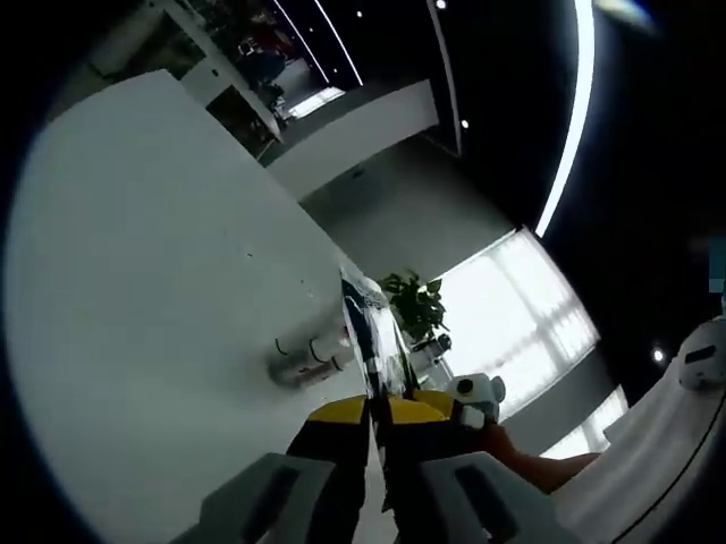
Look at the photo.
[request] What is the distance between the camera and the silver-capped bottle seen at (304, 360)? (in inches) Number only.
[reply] 11
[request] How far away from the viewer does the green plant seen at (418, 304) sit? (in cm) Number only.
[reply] 110
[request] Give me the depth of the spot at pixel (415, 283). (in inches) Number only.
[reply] 47
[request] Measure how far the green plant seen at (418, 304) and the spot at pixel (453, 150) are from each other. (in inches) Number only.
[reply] 116
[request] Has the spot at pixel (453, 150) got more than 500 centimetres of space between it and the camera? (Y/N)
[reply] N.
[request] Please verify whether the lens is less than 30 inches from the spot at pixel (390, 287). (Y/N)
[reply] N.
